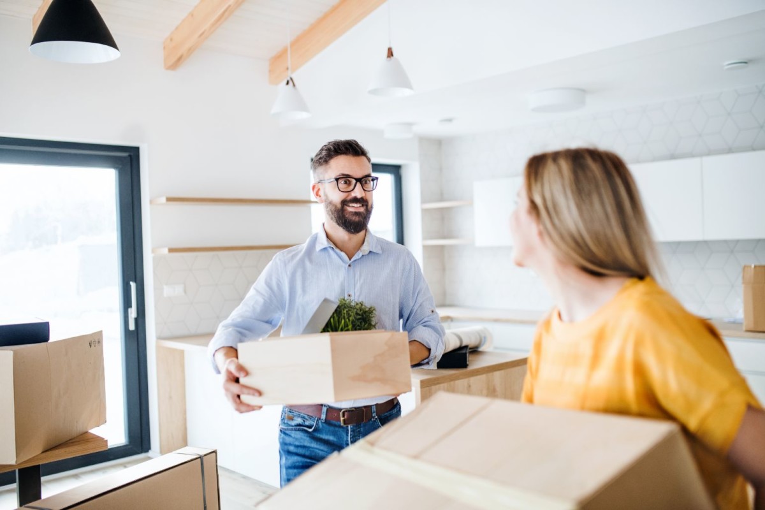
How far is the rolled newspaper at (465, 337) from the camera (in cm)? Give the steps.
Edge pixels: (444, 340), (492, 337)
Real size: about 24.2 cm
Size in pixels = sqrt((492 - 444)^2 + (340 - 337)^2) = 48 px
Focal length: about 650 px
Depth = focal length * real size / size in pixels = 650 * 24.2 / 48 = 327.7 cm
